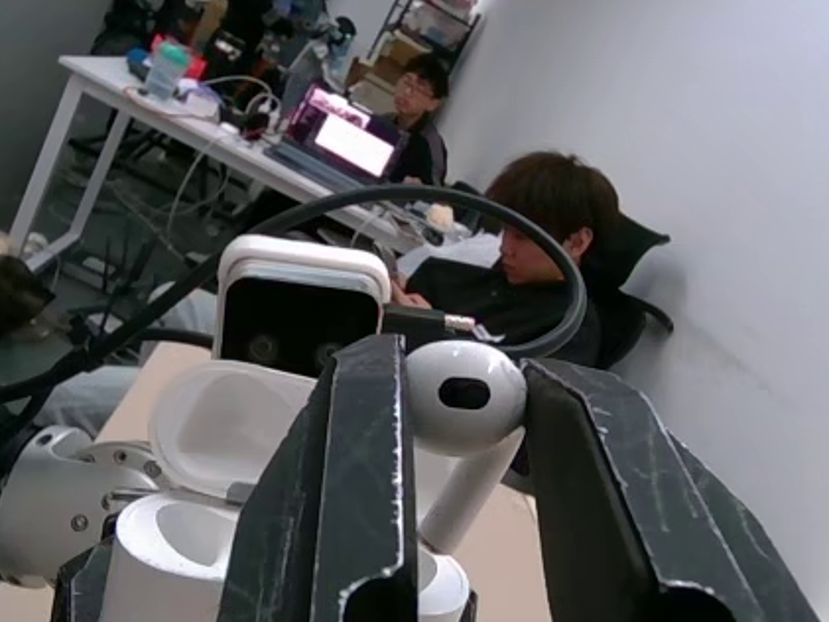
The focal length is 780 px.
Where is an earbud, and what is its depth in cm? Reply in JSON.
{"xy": [467, 390], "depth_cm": 10.4}
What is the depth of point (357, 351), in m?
0.094
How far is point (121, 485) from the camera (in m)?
0.266
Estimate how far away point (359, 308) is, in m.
0.203
